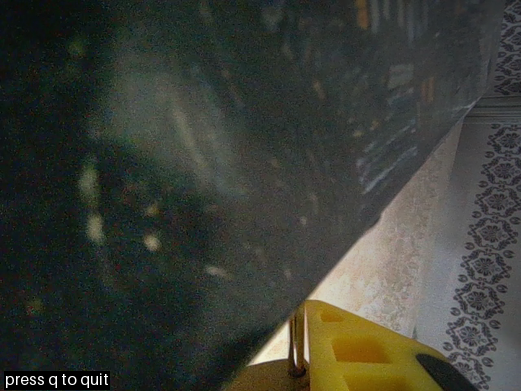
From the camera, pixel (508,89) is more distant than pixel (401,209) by 21.2 centimeters.
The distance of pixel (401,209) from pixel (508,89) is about 41.5 centimeters.
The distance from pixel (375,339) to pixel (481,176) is 66.5 centimeters.
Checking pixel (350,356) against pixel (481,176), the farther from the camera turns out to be pixel (481,176).
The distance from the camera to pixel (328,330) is 7.2 centimeters.
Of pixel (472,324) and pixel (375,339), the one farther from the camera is pixel (472,324).
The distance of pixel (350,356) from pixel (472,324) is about 59.7 centimeters.
